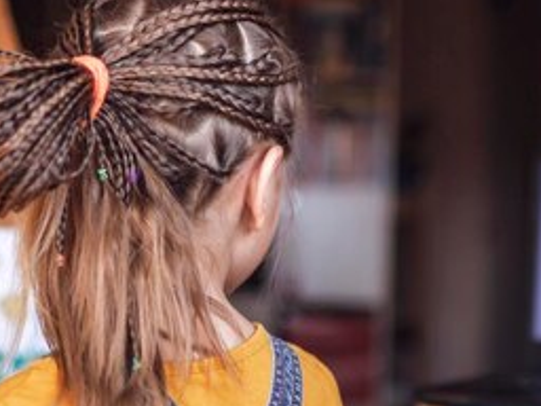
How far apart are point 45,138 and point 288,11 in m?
3.57

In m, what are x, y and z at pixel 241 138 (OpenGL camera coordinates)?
(-0.02, 0.05, -0.87)

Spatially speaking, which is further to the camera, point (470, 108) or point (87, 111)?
point (470, 108)

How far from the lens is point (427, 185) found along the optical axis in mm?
6155

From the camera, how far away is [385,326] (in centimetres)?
427

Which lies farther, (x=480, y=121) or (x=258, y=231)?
(x=480, y=121)

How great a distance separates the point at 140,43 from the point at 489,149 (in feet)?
18.1

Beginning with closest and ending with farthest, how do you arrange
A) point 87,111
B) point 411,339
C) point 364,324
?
point 87,111 < point 364,324 < point 411,339

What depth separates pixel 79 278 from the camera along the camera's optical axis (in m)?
0.85

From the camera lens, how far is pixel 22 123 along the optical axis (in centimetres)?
79

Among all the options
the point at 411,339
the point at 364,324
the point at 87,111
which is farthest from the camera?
the point at 411,339

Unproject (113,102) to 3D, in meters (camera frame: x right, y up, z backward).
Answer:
(-0.12, 0.07, -0.82)

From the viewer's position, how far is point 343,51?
425 centimetres

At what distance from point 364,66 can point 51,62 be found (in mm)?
3463

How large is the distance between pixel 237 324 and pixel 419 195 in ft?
17.3

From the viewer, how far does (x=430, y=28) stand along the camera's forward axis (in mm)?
6239

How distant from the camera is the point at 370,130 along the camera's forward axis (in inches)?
170

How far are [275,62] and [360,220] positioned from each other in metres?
3.43

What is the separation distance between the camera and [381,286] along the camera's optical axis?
4.23 metres

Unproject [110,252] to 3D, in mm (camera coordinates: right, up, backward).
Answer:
(-121, -38, -844)

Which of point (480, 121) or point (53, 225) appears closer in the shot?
point (53, 225)

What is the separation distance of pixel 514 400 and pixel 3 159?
60 centimetres

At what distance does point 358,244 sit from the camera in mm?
4270
